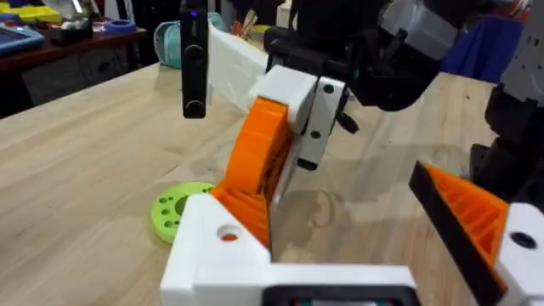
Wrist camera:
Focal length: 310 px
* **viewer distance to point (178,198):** 0.36 m
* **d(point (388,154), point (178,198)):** 0.33 m
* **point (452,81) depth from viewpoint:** 0.82 m
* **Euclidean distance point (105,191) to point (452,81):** 0.85 m
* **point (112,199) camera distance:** 0.38 m
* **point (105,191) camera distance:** 0.39 m
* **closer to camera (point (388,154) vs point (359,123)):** Point (388,154)
